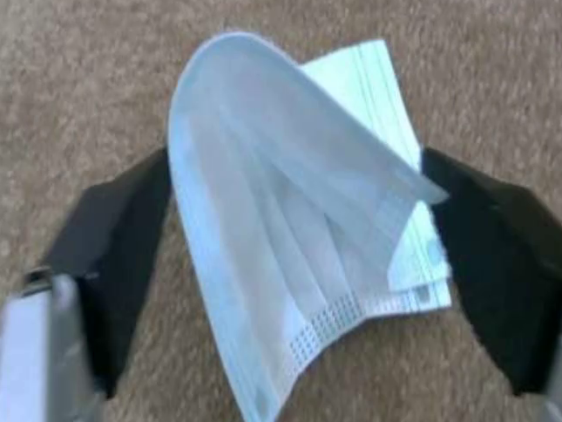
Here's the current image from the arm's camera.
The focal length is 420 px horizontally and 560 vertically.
Depth of pixel x=279, y=252 from the viewer? Round it.
Answer: Around 15 centimetres.
How far is pixel x=86, y=284 to pixel x=168, y=0? Round it.
Answer: Around 15 centimetres.
Pick the farther one: pixel x=315, y=59 or pixel x=375, y=281.
Answer: Pixel x=315, y=59.
